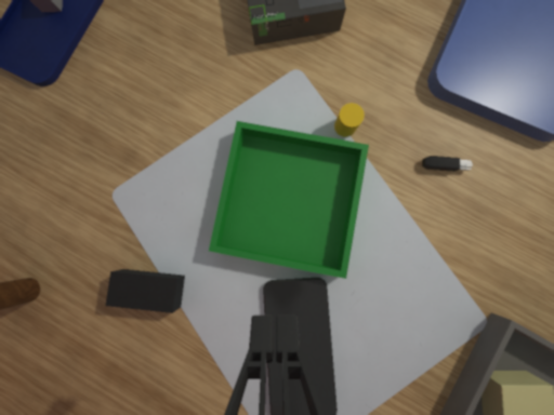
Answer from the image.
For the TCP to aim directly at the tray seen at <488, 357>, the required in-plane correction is 23.4 centimetres to the right and 20.1 centimetres down.
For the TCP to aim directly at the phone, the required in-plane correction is 4.4 centimetres to the right and 20.6 centimetres down.
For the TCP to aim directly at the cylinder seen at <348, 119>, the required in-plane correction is 8.6 centimetres to the right and 2.1 centimetres up.
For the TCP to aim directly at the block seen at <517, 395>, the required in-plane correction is 25.4 centimetres to the right and 22.1 centimetres down.
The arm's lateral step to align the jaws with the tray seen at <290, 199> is 1.9 centimetres to the right.
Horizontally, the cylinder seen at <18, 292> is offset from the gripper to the left.
